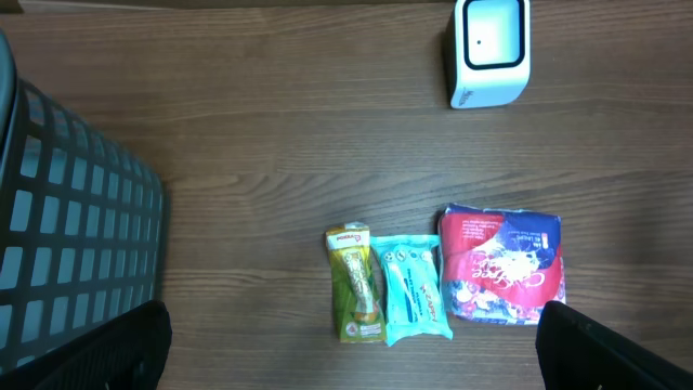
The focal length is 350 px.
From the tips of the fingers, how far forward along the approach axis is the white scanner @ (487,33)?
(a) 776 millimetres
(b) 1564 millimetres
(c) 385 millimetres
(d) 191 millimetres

(c)

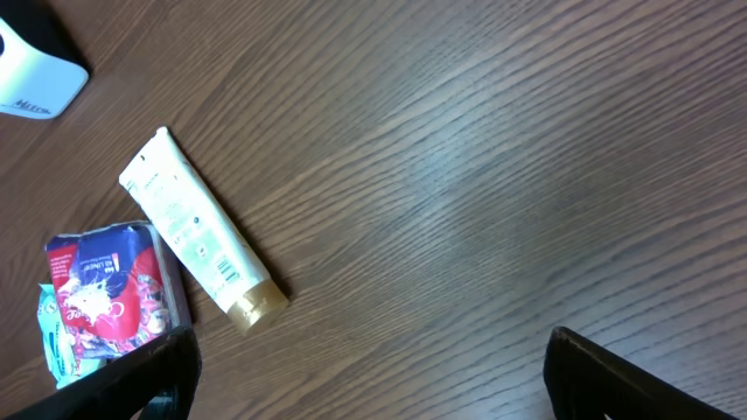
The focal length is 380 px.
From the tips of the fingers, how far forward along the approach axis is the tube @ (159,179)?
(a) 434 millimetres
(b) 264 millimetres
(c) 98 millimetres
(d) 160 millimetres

(b)

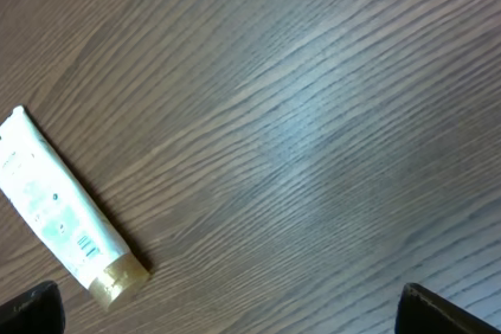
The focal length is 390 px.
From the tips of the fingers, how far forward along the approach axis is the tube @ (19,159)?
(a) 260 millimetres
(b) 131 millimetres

(a)

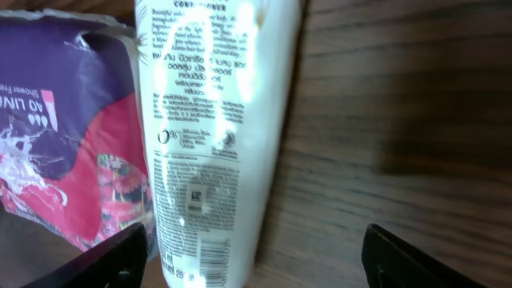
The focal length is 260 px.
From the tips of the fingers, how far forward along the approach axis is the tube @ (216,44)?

28 millimetres

